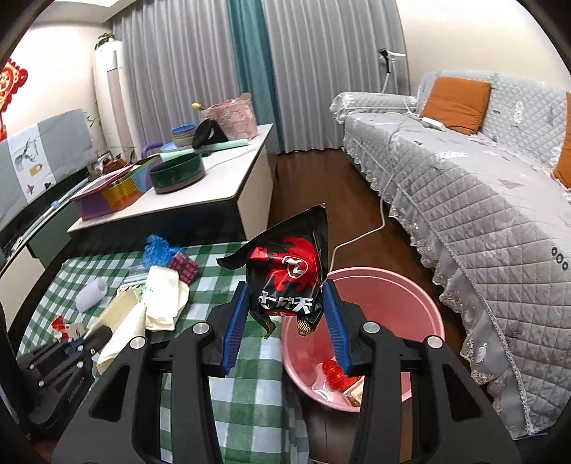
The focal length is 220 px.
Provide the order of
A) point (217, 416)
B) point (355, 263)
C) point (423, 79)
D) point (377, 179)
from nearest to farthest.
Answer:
point (217, 416) → point (355, 263) → point (377, 179) → point (423, 79)

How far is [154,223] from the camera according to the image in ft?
1.327

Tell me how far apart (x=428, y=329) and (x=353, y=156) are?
1295 millimetres

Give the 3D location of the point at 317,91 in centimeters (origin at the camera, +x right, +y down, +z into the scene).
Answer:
(31.1, -136.3, 176.6)

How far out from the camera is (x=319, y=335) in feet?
1.350

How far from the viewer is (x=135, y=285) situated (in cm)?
33.9

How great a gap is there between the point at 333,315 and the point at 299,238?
0.052 meters

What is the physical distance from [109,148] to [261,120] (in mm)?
1524

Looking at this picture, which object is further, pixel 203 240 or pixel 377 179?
pixel 377 179

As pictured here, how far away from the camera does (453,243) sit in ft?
1.484

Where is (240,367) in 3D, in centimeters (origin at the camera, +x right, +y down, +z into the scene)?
(-5.3, 15.7, 22.0)

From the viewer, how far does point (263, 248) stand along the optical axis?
125 mm

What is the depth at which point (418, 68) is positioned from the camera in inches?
51.94

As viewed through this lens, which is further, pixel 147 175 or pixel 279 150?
pixel 279 150

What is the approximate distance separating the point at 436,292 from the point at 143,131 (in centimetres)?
277.5

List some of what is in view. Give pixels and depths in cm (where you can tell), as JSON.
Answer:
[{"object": "pink bin", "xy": [393, 303], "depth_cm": 35.7}, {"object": "grey quilted sofa", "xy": [482, 200]}, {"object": "red scrap", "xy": [334, 371], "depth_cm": 40.7}, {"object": "white cable", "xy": [357, 239]}]

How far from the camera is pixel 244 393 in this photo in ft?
0.627

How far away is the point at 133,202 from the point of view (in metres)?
0.454
